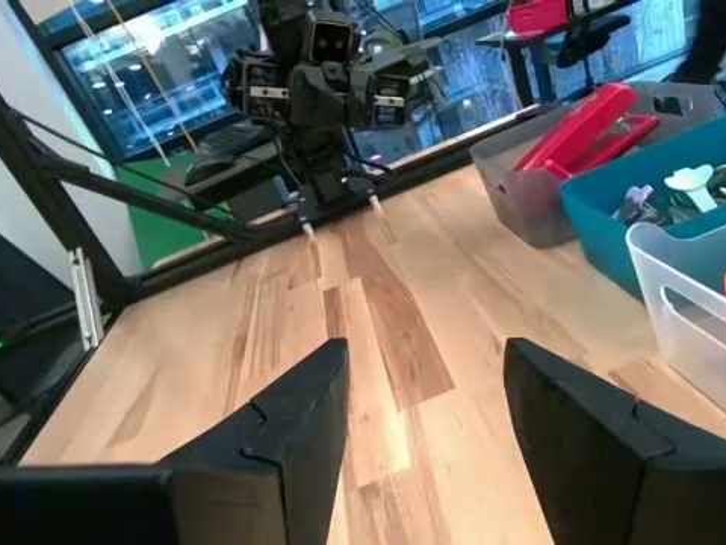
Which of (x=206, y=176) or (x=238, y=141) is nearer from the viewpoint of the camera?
(x=206, y=176)

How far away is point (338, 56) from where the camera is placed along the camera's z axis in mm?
539

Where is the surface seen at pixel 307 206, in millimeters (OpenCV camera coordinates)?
(-83, -101, 755)

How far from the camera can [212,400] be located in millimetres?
442

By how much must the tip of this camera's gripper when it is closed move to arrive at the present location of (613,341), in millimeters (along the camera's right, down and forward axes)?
(150, 27, 205)

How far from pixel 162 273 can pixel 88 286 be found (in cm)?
11.3

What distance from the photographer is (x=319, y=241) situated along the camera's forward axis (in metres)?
0.686

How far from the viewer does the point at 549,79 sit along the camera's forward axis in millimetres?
3108

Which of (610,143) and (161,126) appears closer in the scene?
(610,143)

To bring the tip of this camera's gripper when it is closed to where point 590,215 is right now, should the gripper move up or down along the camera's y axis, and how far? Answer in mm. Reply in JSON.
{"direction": "up", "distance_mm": 60}

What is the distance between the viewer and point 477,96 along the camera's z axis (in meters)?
3.561

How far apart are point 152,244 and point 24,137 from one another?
2631mm

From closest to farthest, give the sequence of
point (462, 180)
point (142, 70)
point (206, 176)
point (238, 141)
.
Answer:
point (462, 180) < point (206, 176) < point (238, 141) < point (142, 70)

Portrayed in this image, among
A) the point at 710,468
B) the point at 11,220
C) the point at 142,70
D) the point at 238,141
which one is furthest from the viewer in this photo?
the point at 142,70

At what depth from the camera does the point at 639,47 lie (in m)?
3.467

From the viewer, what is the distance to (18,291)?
2.810 meters

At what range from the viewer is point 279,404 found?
0.242ft

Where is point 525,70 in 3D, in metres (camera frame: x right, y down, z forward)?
(0.844, -1.047, 2.481)

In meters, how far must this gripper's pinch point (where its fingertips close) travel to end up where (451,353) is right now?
0.270

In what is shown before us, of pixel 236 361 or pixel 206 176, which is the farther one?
pixel 206 176

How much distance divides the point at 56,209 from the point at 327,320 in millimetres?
462

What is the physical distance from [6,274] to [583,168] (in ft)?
10.488

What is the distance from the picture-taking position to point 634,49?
3.471 metres

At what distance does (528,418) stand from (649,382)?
0.771 ft

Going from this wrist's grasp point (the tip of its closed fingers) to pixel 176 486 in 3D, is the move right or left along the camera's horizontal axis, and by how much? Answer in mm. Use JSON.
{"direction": "left", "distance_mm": 30}

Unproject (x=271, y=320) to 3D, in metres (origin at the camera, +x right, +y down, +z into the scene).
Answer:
(-0.098, 0.052, 0.536)

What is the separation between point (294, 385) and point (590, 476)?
4.7cm
